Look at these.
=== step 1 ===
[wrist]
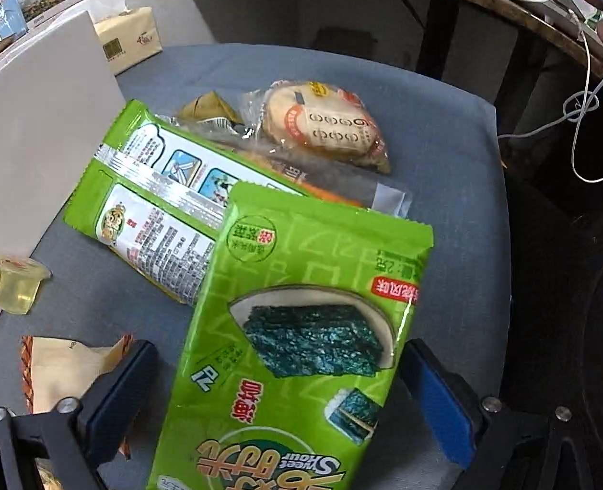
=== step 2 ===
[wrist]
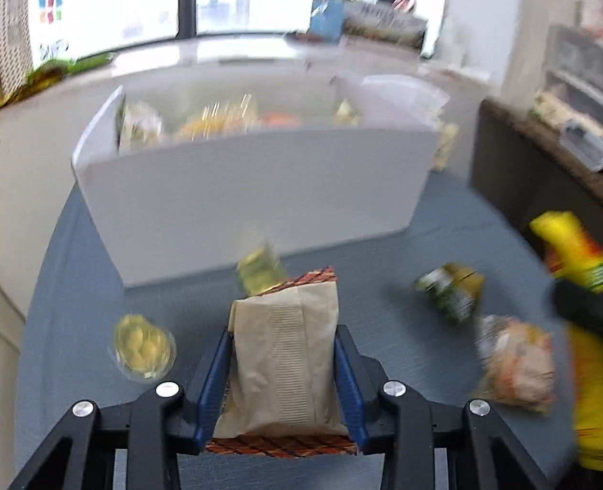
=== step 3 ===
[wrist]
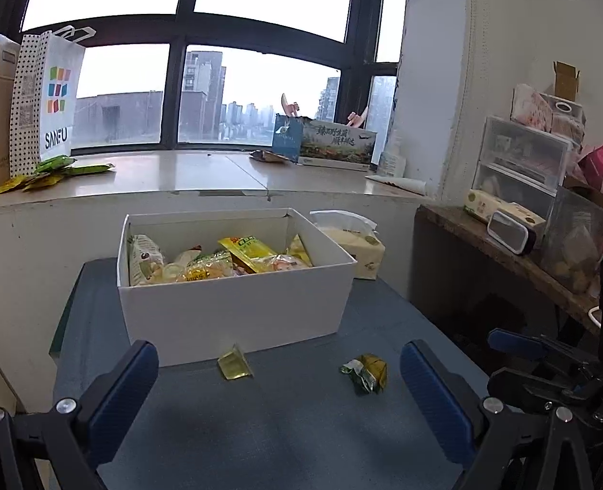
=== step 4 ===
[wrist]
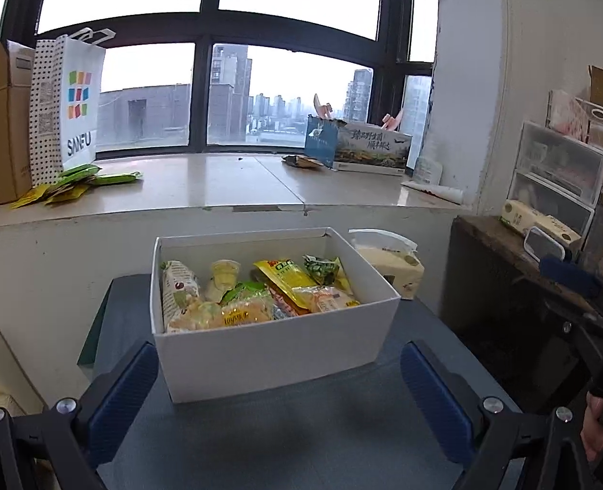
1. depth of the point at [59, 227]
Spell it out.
Forty centimetres
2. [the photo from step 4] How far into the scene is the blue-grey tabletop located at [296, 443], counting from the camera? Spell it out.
Twenty-seven centimetres
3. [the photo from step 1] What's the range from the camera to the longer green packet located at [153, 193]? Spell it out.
Twelve centimetres
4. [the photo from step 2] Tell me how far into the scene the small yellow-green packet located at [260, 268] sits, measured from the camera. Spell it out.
Twenty-three centimetres
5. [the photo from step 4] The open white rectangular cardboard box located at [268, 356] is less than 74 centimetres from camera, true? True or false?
True
